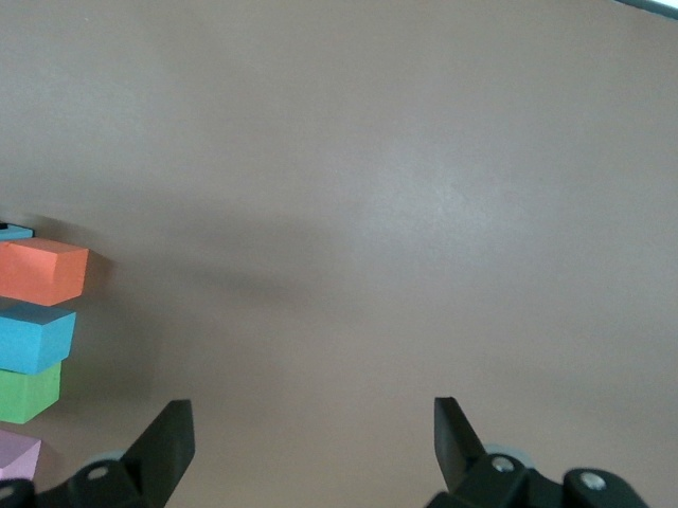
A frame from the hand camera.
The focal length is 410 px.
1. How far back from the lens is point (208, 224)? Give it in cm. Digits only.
49.2
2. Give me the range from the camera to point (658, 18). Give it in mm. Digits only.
475
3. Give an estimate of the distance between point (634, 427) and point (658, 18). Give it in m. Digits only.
0.503
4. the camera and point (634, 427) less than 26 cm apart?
No
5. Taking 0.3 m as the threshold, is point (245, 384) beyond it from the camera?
Yes
